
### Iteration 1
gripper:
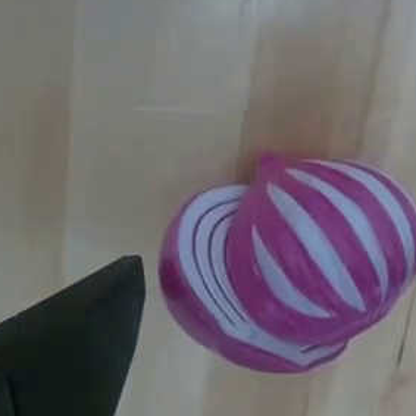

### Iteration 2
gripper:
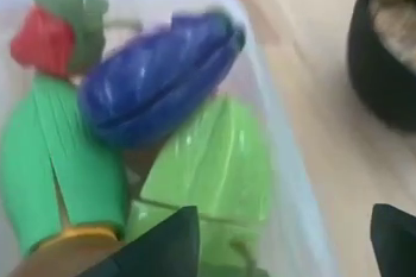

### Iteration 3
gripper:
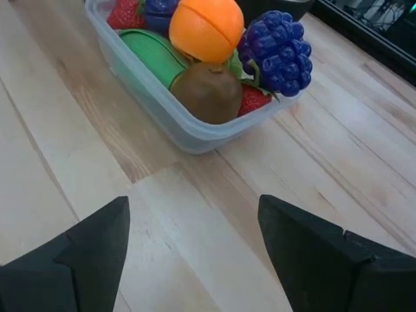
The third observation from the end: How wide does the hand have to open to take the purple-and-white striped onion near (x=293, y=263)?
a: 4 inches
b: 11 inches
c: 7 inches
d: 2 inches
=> d
